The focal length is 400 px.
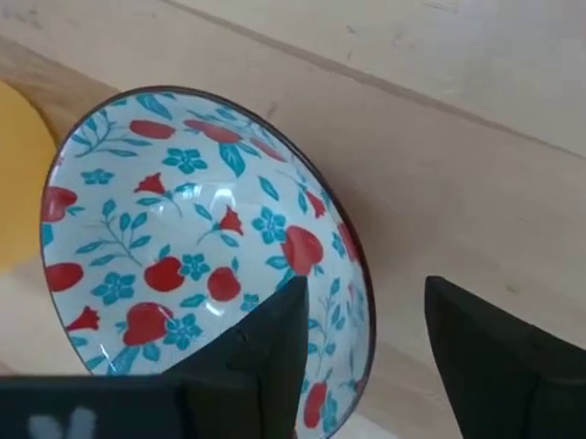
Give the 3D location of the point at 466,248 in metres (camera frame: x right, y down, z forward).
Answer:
(0.064, 0.010, 0.139)

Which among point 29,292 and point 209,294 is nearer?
point 209,294

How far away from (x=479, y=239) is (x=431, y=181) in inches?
1.07

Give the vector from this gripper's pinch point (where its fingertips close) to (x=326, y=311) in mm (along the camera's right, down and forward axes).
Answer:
(-8, 15, 41)

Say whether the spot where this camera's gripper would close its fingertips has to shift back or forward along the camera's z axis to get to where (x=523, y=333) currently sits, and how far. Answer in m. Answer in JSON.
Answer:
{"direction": "back", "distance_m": 0.040}

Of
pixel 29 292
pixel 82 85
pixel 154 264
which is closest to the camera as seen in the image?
pixel 154 264

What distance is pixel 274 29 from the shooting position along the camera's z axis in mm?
151

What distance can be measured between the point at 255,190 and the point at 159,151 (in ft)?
0.12

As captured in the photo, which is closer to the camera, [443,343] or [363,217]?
[443,343]

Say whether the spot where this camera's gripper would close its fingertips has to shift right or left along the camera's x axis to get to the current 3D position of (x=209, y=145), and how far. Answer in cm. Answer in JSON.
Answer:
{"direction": "left", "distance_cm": 4.9}

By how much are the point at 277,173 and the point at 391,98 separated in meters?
0.05

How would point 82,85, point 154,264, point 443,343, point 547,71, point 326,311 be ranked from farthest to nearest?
point 82,85 > point 154,264 > point 326,311 > point 547,71 > point 443,343

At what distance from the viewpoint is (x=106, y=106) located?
11.7cm

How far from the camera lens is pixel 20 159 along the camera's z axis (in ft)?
0.61

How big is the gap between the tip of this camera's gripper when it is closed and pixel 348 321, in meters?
0.03

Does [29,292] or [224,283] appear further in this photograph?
[29,292]

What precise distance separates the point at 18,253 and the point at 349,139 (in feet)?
0.55

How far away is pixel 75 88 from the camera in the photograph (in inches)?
7.86

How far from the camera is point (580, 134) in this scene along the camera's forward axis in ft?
0.38

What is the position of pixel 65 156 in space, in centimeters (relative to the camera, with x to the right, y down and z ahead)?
(-7.1, -2.0, 13.2)

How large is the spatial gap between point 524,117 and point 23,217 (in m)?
0.21

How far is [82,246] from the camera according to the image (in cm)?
15.2

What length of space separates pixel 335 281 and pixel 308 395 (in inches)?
1.58

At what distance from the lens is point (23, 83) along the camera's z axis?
8.40 inches

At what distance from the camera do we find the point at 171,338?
0.17m

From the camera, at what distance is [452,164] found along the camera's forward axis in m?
0.14

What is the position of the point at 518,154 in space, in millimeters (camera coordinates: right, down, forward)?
(75, -22, 125)
